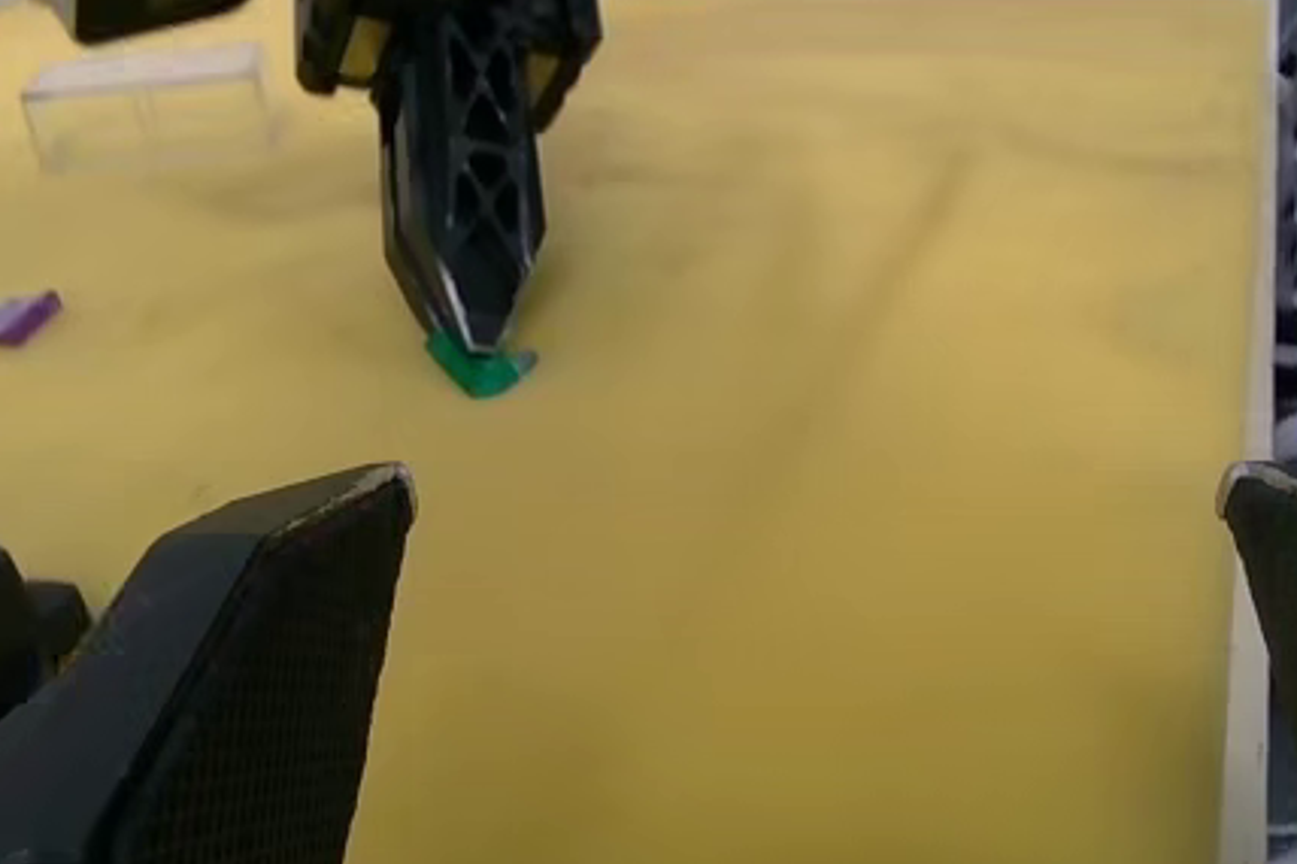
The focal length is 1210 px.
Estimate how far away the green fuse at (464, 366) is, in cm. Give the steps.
Physical span ≈ 1.7 cm
Edge pixels: (436, 359), (518, 379)
Span in the image = √((518 − 436)² + (379 − 359)²) = 84 px
Depth = focal length × physical span / span in the image = 1210 × 1.7 / 84 = 24.5 cm
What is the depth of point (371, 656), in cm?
9.1
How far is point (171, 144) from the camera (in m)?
0.36
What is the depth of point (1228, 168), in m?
0.30
